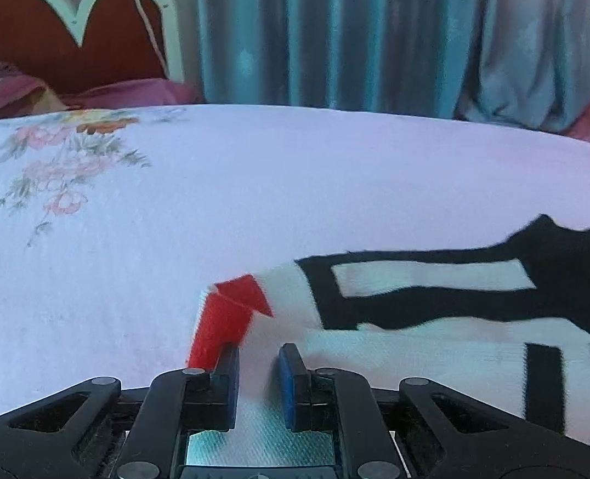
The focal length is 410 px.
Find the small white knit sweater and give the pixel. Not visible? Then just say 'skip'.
(451,369)
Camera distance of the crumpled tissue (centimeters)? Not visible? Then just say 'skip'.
skip
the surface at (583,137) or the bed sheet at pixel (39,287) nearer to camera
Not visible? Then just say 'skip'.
The bed sheet at pixel (39,287)
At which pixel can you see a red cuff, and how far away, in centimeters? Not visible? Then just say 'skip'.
(226,315), 14.2 cm
